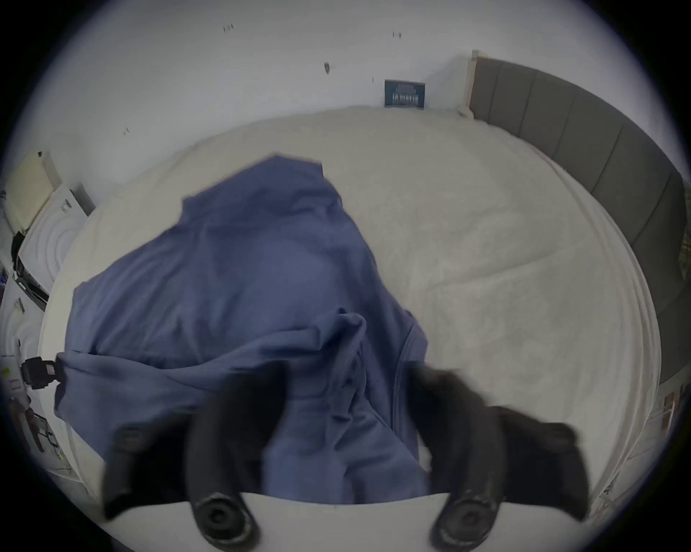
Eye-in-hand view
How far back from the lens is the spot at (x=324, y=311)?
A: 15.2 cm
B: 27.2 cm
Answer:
A
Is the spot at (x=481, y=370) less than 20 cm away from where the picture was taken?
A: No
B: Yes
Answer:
B
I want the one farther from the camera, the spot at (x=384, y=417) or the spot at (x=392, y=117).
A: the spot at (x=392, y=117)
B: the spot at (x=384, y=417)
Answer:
A
